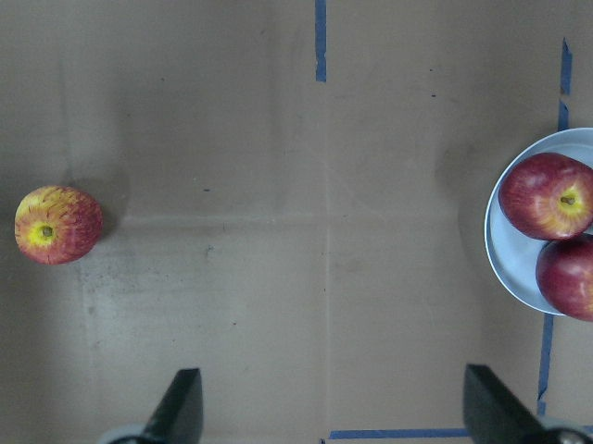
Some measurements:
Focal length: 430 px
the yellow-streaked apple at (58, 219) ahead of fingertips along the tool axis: 8 in.
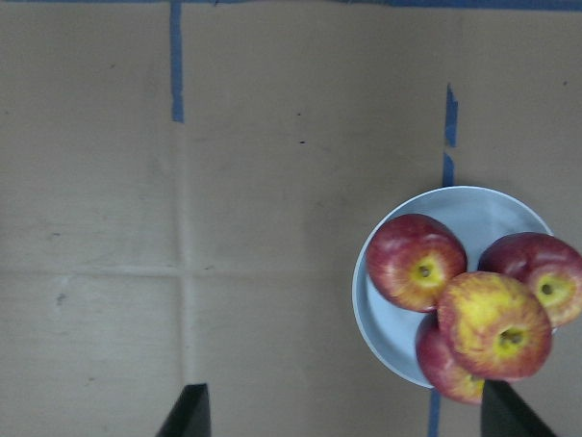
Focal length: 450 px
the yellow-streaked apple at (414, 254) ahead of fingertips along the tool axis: 7 in.
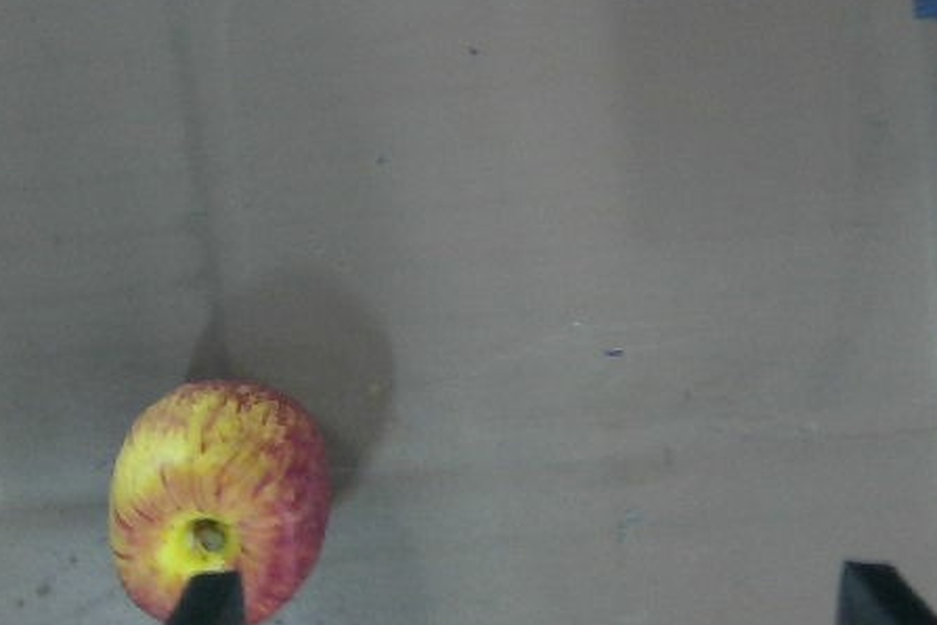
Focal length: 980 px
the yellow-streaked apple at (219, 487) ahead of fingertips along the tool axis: 4 in.
